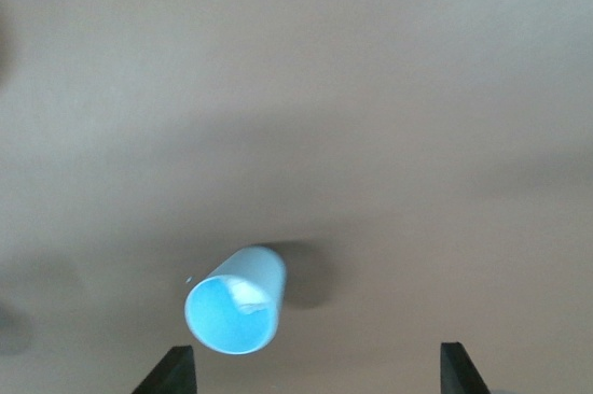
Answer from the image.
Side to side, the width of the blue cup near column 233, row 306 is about 9.8cm.
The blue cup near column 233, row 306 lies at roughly 38.0cm from the camera.
